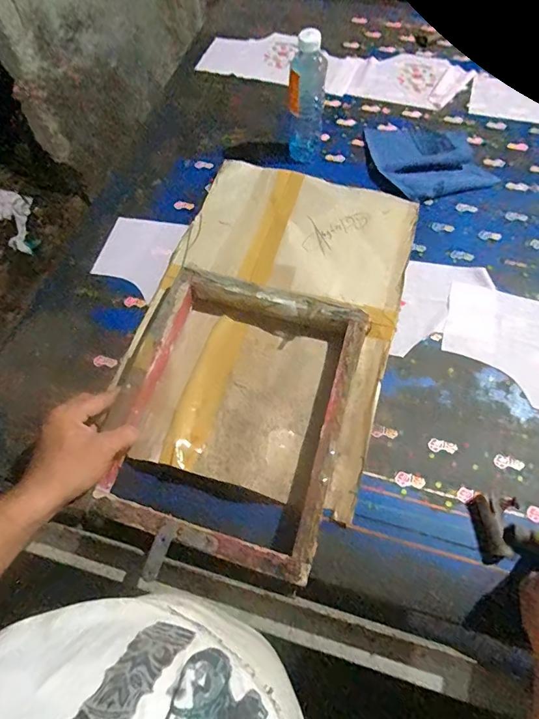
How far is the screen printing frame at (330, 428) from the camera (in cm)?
52.0
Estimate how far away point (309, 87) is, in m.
0.66
